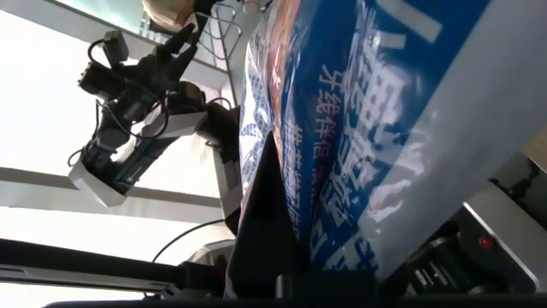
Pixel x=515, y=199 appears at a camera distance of 745 mm.
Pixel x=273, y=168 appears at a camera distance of 90 mm.
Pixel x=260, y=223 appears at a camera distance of 78 mm.
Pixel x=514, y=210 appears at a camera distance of 709 mm.
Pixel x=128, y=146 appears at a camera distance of 576 mm.
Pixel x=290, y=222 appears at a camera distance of 77 mm.
